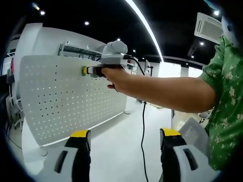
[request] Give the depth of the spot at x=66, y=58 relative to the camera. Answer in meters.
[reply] 0.230 metres
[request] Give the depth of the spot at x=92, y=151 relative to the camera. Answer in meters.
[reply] 0.253 metres
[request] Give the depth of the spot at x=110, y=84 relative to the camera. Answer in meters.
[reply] 0.487 metres
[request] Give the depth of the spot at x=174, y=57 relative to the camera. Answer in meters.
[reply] 4.062 metres
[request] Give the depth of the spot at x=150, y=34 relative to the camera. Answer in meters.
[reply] 1.949 metres
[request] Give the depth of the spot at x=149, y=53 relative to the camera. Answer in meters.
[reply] 4.882 metres
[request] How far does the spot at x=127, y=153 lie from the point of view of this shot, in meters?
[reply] 0.278 metres
